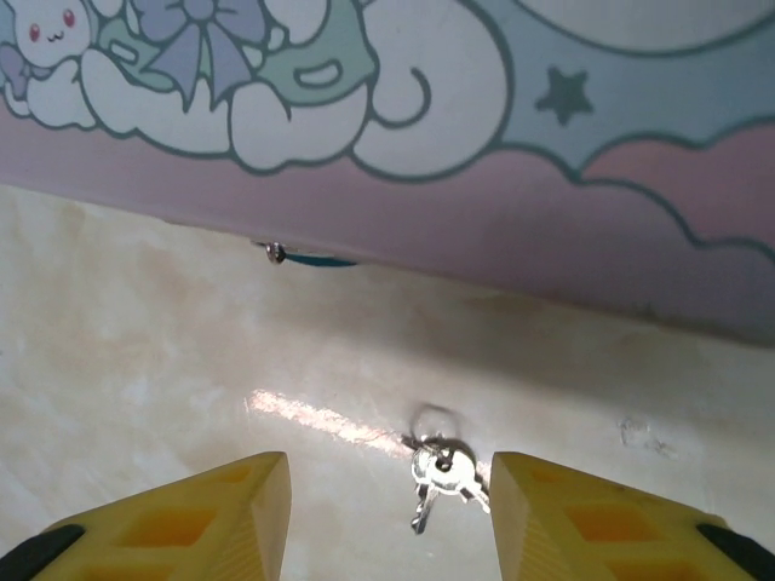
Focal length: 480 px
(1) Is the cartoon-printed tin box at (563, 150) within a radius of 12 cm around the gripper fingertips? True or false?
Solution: True
